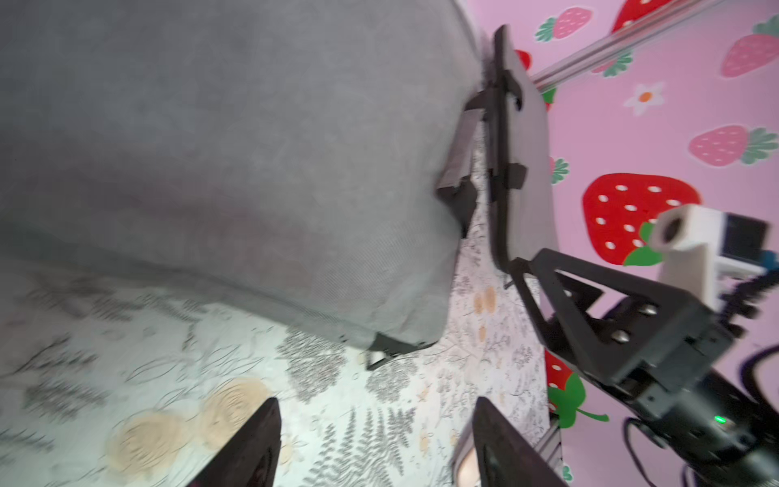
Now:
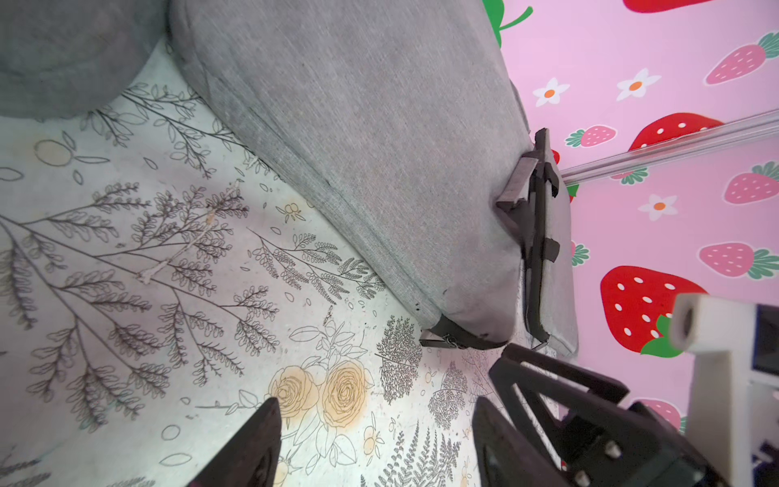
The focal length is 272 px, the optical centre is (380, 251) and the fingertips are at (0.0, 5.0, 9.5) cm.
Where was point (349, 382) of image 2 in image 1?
[240, 400]
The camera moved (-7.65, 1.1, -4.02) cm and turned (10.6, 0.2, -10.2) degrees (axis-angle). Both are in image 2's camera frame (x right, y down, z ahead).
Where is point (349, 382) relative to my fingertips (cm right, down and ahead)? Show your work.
Same point in image 1: (240, 400)
Lens distortion: small
With the camera's turn undone = (240, 400) rotated by (-10.6, -0.2, 10.2) degrees = (190, 441)
Disparity in x = 190 - 349 = -159 px
Pixels from centre = 190 - 380 = -190 px
Depth = (focal length * move right - pixels from centre * move ahead) / disparity = (272 * (-7.65) - (-190) * (-4.02)) / (-159) = (-2080.8 - 763.8) / (-159) = -2844.6 / (-159) = 17.9 cm
Right of the camera ~ -2.0 cm
Down from the camera ~ 8.0 cm
Offset = (right, down, depth) - fingertips = (-2.0, 8.0, 17.9) - (0.0, 5.0, 9.5) = (-2.0, 3.0, 8.4) cm
Between the fingers? no
